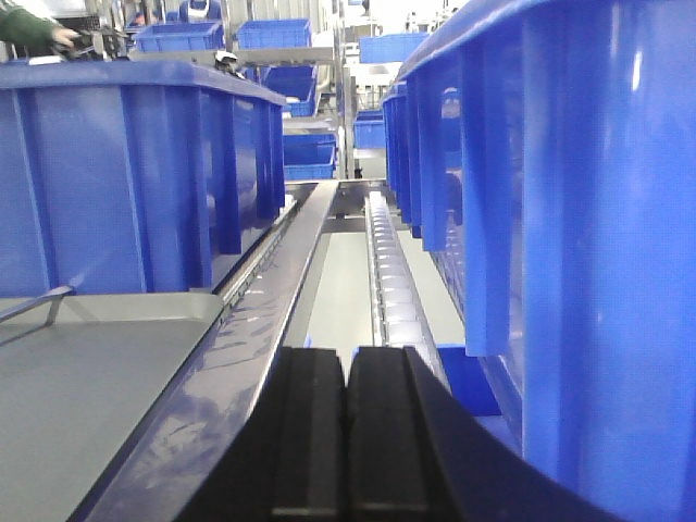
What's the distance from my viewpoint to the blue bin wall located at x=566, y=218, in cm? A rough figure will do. approx. 16 centimetres
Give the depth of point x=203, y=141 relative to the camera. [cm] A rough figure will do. approx. 38 centimetres
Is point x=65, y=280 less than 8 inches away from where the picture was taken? nope
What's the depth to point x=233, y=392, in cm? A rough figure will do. approx. 25 centimetres
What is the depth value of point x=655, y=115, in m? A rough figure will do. approx. 0.12 metres
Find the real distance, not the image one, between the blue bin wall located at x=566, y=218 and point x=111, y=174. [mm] approx. 297 millimetres
